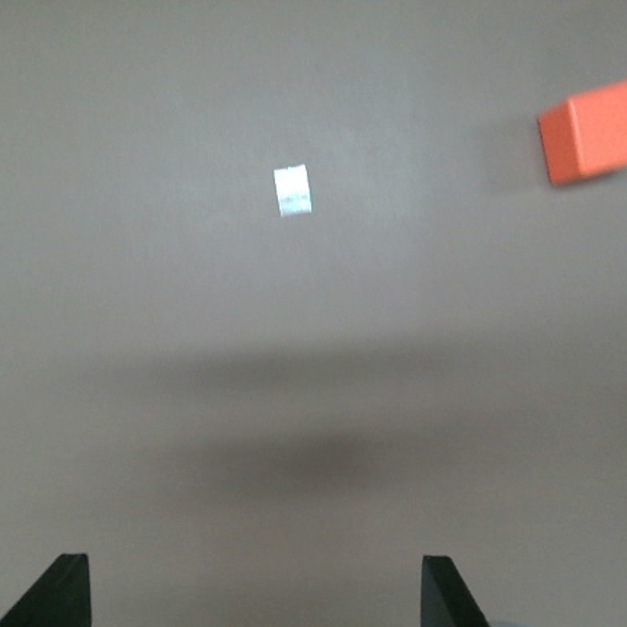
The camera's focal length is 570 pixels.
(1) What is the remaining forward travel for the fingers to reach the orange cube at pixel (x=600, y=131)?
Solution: 0.213 metres in the pointing direction.
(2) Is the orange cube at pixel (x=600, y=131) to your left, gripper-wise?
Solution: No.
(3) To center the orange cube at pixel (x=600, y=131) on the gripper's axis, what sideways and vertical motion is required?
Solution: Shift 0.208 metres right and 0.188 metres up.
